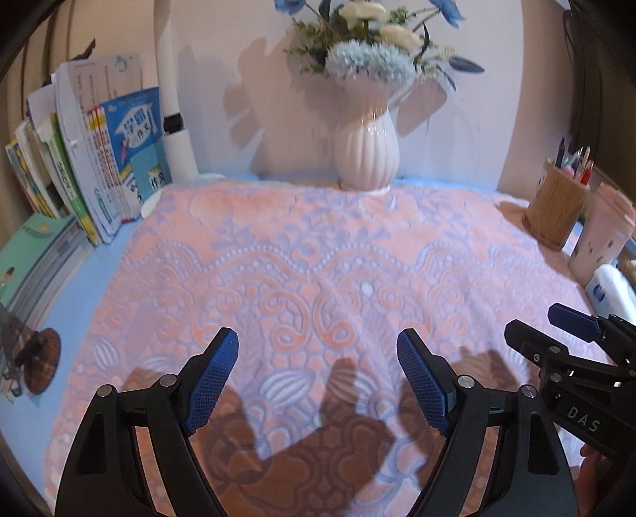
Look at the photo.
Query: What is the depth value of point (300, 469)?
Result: Roughly 10.2 centimetres.
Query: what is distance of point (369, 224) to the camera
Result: Roughly 27.2 centimetres.
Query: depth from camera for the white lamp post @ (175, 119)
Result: Roughly 28.6 centimetres.
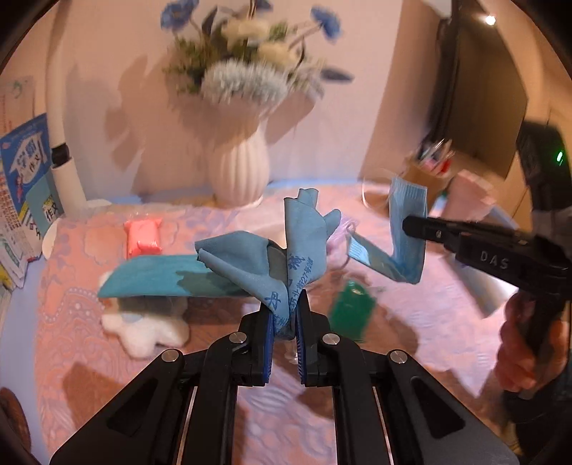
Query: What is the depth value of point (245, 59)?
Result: Roughly 19.7 centimetres.
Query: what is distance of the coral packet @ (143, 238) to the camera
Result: Roughly 21.9 centimetres.
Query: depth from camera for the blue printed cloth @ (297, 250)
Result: Roughly 12.1 centimetres.
